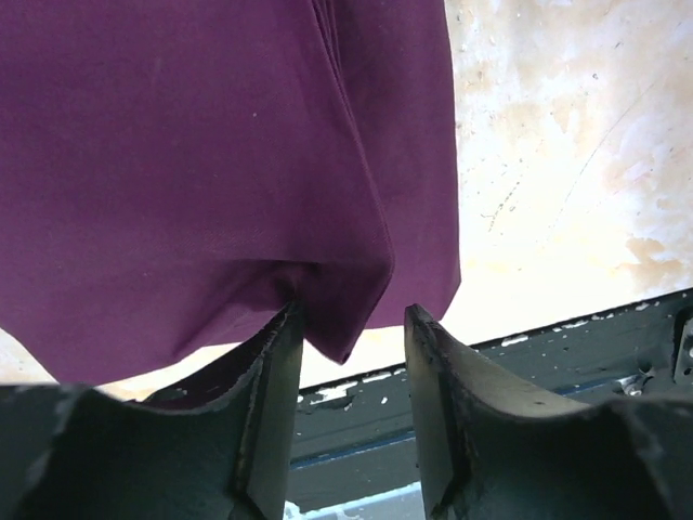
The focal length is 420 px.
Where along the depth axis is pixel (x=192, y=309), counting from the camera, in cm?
18.2 centimetres
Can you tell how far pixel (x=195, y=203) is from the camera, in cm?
16.3 centimetres
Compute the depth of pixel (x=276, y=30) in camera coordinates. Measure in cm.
13.8 centimetres
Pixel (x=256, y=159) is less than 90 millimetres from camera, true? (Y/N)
N
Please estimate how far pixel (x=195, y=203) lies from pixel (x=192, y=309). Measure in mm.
48 millimetres
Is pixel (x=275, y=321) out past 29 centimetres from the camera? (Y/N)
N
